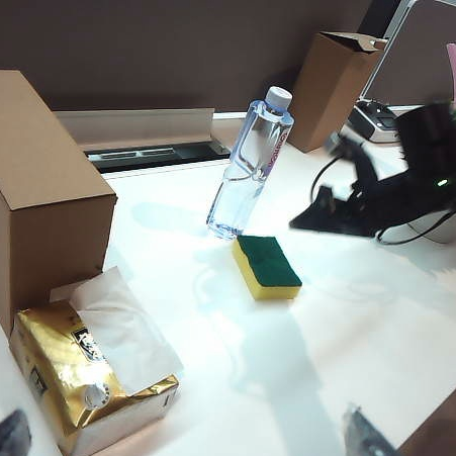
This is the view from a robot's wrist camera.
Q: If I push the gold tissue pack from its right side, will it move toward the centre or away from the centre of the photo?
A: away from the centre
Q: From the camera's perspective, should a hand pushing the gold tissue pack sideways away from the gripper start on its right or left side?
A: right
